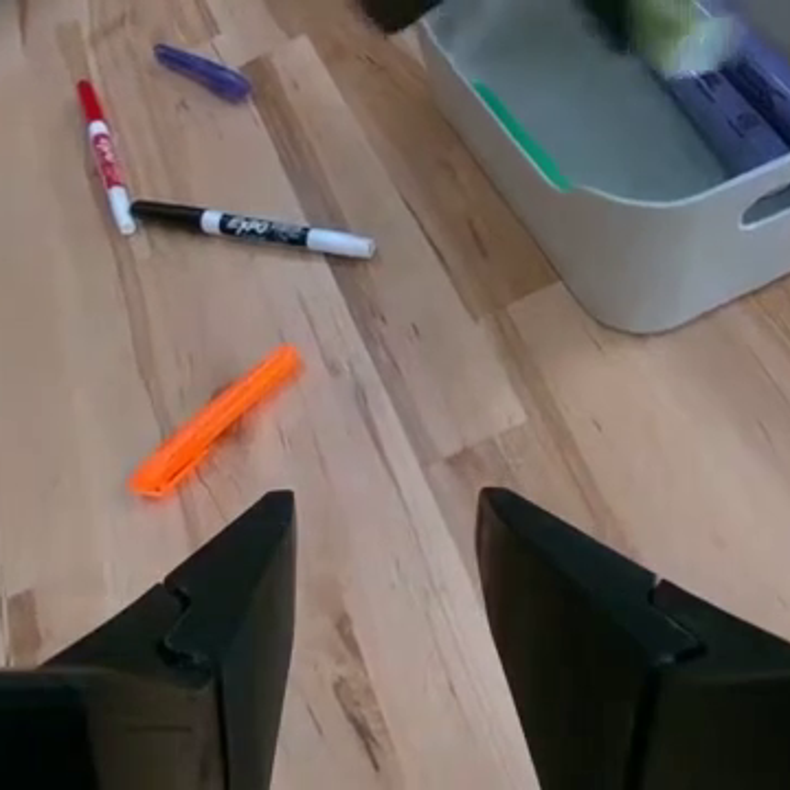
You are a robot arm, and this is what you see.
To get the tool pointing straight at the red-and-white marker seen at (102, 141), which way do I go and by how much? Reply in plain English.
Adjust 13.7cm left and 5.0cm up.
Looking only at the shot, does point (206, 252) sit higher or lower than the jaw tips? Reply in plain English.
Point (206, 252) is higher in the shot.
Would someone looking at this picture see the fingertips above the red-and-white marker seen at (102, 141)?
No.
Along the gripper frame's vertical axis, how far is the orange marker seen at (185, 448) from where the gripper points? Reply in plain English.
You'd move 6.6cm down.
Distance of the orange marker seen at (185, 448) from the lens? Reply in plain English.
Estimated at 28.9cm.
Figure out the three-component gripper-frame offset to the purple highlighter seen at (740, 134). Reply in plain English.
It needs 15.0cm right, 5.4cm up and 19.4cm forward.
